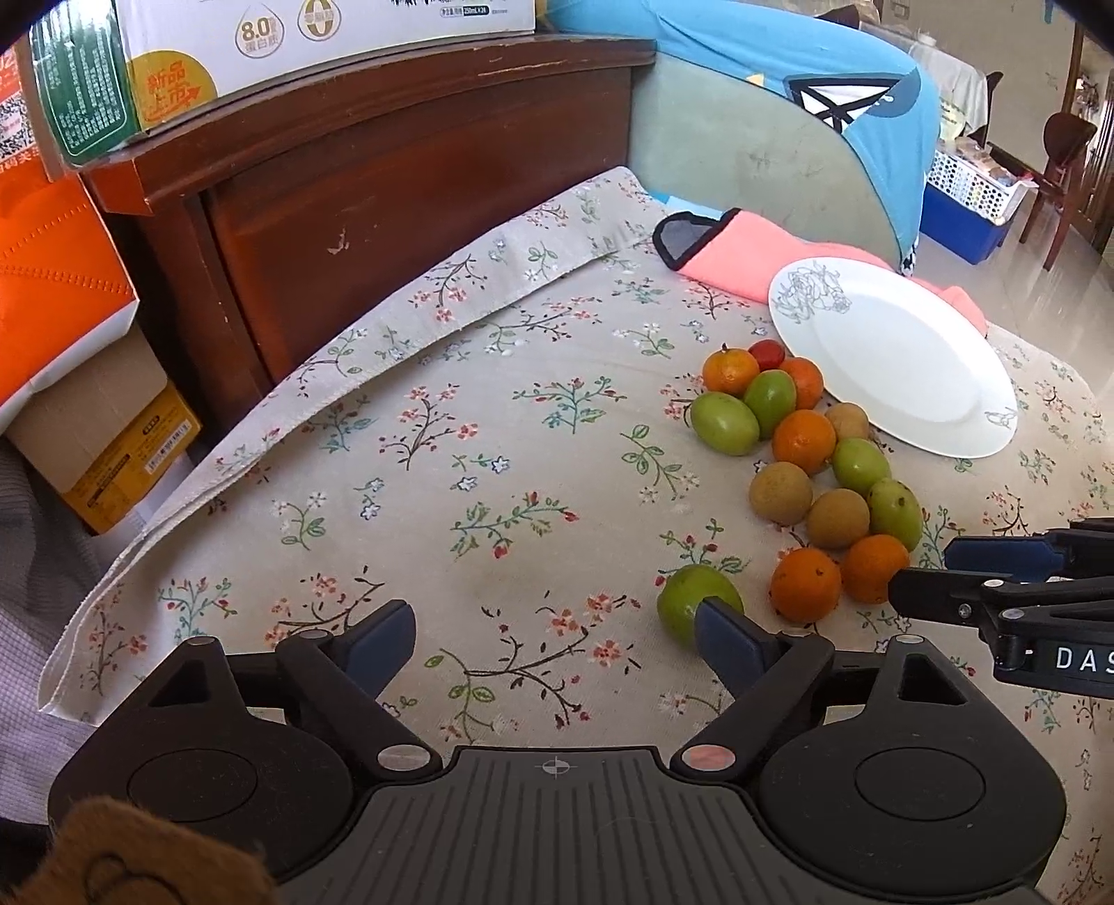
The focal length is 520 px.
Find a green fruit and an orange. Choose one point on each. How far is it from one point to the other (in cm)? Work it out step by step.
Green fruit: pixel (694, 583), depth: about 18.0 cm
Orange: pixel (806, 583), depth: about 18.1 cm
Offset in the image plane: about 4.6 cm
Depth offset = 18.1 - 18.0 = 0.1 cm
Total distance = sqrt(offset in the image plane^2 + depth offset^2) = sqrt(4.6^2 + 0.1^2) = 4.6 cm
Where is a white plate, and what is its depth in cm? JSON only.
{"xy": [891, 350], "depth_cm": 30.4}
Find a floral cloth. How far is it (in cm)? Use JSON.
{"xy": [489, 457], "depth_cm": 25.1}
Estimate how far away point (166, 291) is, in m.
0.250
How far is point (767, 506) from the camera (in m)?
0.215
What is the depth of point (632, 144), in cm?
48.4
